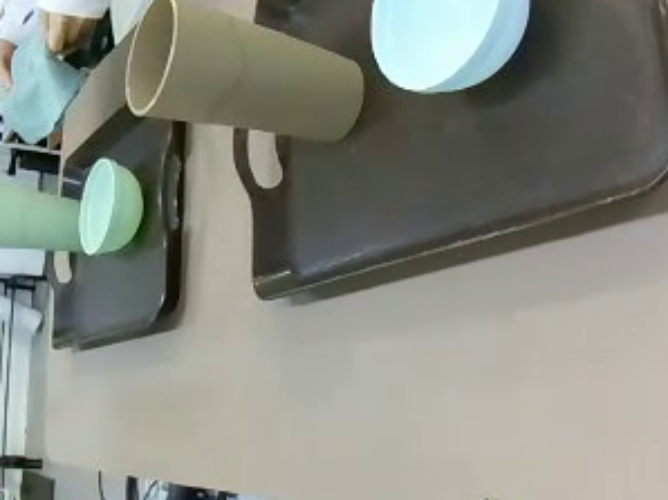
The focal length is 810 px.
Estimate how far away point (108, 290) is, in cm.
102.8
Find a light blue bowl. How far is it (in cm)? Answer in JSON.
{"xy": [449, 1], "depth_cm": 44.2}
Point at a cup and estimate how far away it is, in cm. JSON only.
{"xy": [207, 63], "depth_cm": 51.7}
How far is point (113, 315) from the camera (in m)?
1.00
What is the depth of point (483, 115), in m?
0.48
